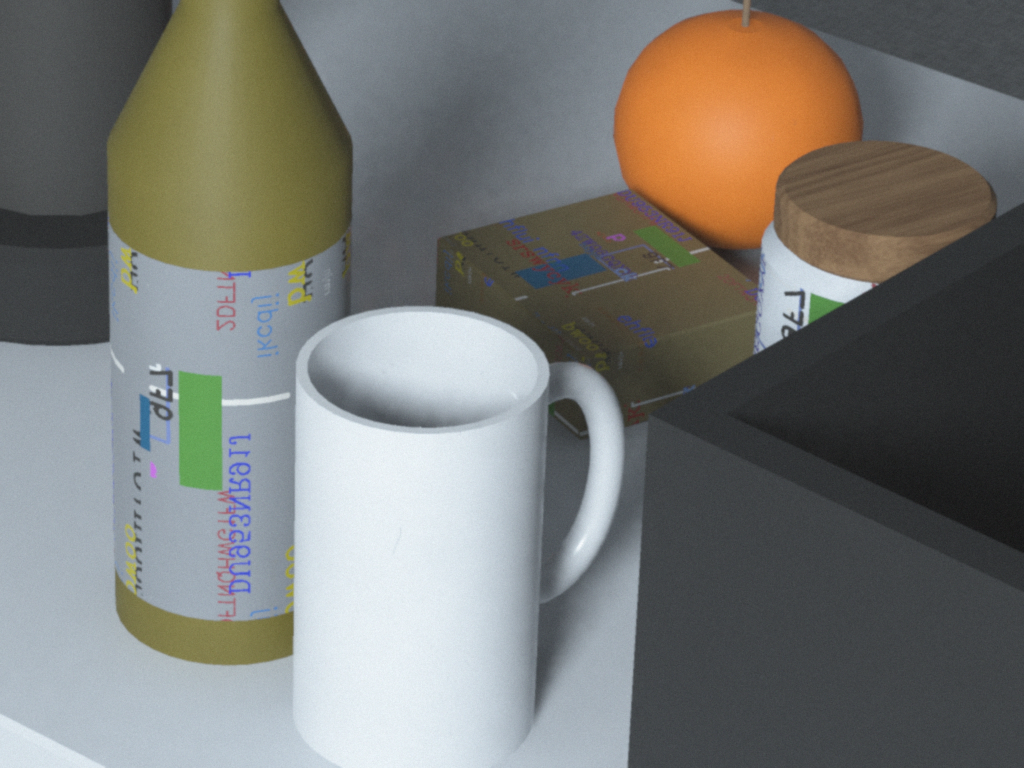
- Depth-wise, which is further back, the box located at (x=606, y=297) or the mug located at (x=431, y=533)? Answer in a sentence.
- Between the box located at (x=606, y=297) and the mug located at (x=431, y=533), the more distant from the lens is the box.
- How far away from the viewer does the point at (x=311, y=271) sit? Answer in a sentence.
- The point at (x=311, y=271) is at a depth of 107.3 centimeters.
- Which one is more in the foreground, the point at (x=684, y=230) or the point at (x=144, y=217)? Answer in a sentence.
- Measured from the camera, the closer of the point at (x=684, y=230) and the point at (x=144, y=217) is the point at (x=144, y=217).
- distance camera the point at (x=282, y=566)
Answer in a sentence.
- The depth of the point at (x=282, y=566) is 111.4 centimeters.
- Depth estimate for the point at (x=414, y=639), please. Answer in a sentence.
- The point at (x=414, y=639) sits 105.8 centimeters from the camera.
- How much distance separates the camera from the point at (x=781, y=384)? Answer in a sentence.
- Looking through the camera, the point at (x=781, y=384) is about 103.2 centimeters away.
